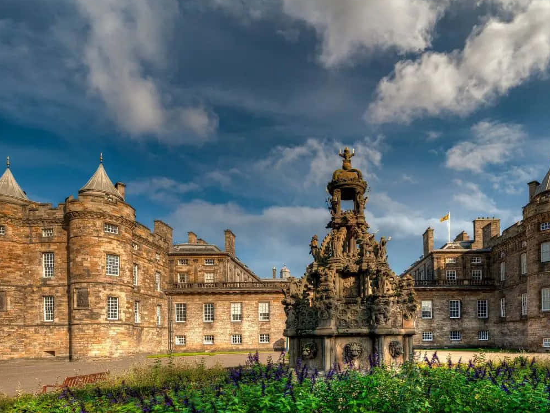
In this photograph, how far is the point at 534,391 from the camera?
660 centimetres

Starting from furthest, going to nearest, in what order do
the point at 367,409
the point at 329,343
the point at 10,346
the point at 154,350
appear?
the point at 154,350 > the point at 10,346 > the point at 329,343 > the point at 367,409

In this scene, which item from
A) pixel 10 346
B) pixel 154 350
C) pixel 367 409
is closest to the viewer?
pixel 367 409

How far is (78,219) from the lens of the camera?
33262 mm

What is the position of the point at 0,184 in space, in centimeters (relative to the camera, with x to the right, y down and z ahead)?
(-2324, -180, 3646)

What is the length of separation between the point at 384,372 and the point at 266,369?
3.96m

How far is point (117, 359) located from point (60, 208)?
1293 centimetres

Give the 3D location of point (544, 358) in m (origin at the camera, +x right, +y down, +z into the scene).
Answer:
(14.58, 8.21, 22.78)

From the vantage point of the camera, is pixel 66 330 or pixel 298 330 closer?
pixel 298 330

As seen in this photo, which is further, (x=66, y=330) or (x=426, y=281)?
(x=426, y=281)

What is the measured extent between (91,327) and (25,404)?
23.1 meters

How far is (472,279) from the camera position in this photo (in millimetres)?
43049

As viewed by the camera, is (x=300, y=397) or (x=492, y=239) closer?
(x=300, y=397)

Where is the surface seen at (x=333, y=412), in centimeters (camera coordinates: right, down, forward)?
(88, 311, 635)

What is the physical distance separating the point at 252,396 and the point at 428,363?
14.2ft

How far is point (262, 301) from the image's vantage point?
42.9 m

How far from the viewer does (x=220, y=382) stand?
28.4 feet

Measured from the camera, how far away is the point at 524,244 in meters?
37.3

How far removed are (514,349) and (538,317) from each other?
491cm

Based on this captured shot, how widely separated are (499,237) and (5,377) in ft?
140

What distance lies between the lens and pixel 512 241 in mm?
39724

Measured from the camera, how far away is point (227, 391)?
7.40 metres

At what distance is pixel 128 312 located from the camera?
34.9 meters
